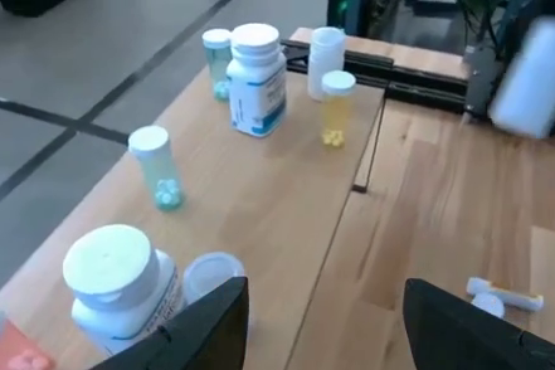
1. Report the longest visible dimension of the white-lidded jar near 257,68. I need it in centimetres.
about 9.2 cm
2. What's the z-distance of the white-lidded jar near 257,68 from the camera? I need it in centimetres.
about 32.8 cm
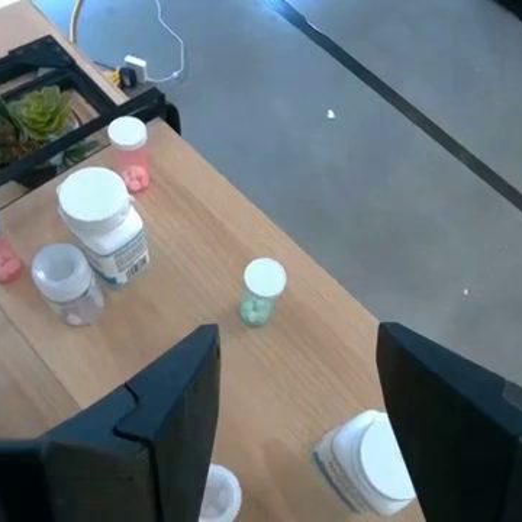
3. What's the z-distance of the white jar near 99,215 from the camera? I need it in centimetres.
about 27.2 cm
